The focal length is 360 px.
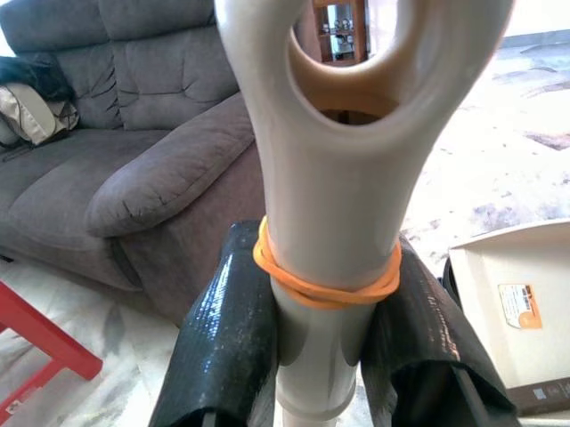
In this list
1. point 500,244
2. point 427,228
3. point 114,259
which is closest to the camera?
point 500,244

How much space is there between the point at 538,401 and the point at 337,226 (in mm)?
558

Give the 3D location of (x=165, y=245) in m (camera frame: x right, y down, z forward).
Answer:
(-0.262, 0.069, 0.779)

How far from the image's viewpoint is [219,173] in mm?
826

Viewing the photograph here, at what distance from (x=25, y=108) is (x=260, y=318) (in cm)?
158.9

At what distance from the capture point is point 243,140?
889 millimetres

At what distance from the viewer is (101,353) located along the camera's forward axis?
107.9 centimetres

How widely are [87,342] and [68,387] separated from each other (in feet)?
0.500

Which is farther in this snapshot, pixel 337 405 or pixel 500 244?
pixel 500 244

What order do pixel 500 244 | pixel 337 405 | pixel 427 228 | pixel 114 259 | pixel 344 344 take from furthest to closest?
pixel 427 228 > pixel 114 259 > pixel 500 244 > pixel 337 405 > pixel 344 344

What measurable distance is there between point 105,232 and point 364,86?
81.0cm

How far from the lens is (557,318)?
0.529m

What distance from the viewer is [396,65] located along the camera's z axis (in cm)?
6.2

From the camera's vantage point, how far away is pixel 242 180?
0.900 meters

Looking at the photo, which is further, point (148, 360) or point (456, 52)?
point (148, 360)

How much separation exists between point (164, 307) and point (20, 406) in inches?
18.63

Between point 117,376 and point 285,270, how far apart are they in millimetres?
1133

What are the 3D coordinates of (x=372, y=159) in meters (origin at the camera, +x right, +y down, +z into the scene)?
(0.015, -0.009, 0.062)

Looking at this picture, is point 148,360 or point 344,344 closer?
point 344,344

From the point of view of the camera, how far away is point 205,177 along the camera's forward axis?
0.786 metres

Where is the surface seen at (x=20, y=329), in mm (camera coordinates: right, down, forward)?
(-649, 284, 882)

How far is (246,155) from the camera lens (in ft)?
2.973

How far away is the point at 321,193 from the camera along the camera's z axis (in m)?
0.068
